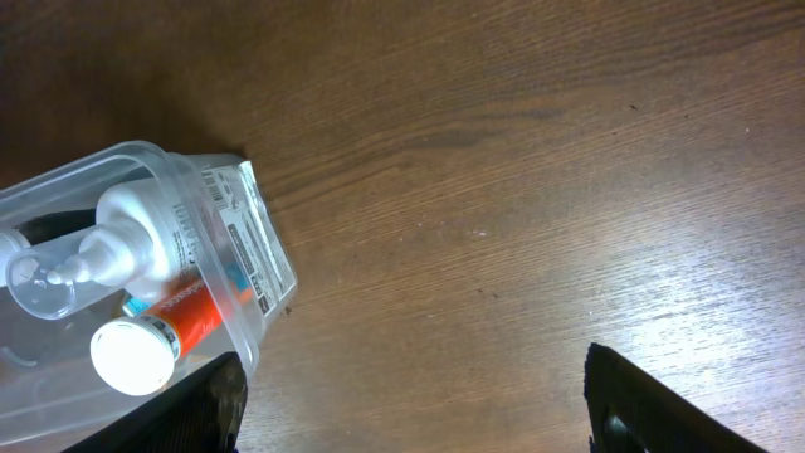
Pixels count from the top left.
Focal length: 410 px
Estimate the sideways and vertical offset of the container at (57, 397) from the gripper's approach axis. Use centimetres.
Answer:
Left by 31.0 cm, then down by 22.2 cm
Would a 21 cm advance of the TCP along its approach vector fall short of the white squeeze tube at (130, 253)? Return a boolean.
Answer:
False
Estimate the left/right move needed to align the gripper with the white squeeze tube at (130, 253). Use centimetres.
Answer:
Left by 12.3 cm
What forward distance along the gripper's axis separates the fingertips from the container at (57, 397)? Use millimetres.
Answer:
194 mm
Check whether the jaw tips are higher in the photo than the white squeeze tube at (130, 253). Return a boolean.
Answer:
False
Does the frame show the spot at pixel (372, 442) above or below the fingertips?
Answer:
Below
